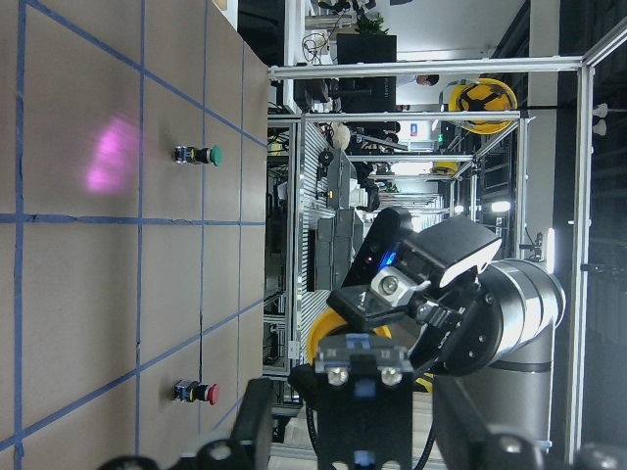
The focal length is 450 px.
Input: camera to pixel (171,263) distance pls
[A] 1.17 metres [B] 1.64 metres [C] 0.83 metres
Output: C
Input: camera to pixel (349,73) distance pls
[A] 0.73 metres [B] 4.97 metres [C] 2.63 metres [D] 1.39 metres
Output: D
Input: camera to pixel (205,319) distance pls
[A] 1.85 metres [B] 3.47 metres [C] 0.99 metres
Output: C
Input: camera to pixel (236,72) distance pls
[A] 2.09 metres [B] 1.14 metres
Output: B
Input: camera to pixel (506,453) distance pls
[A] 0.11 metres [B] 0.21 metres
Output: A
